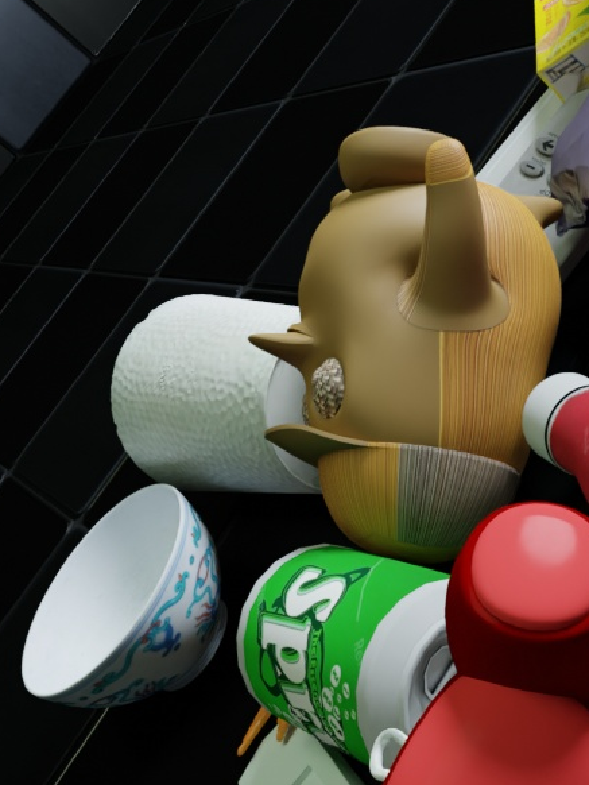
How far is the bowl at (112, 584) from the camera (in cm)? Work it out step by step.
Endpoints: (126, 496), (126, 705)
True span ≈ 12.8 cm
Span in pixels = 705 - 496 = 209 px
Focal length ≈ 1240 px
Depth = focal length · true span / span in pixels = 1240 · 12.8 / 209 = 75.9 cm
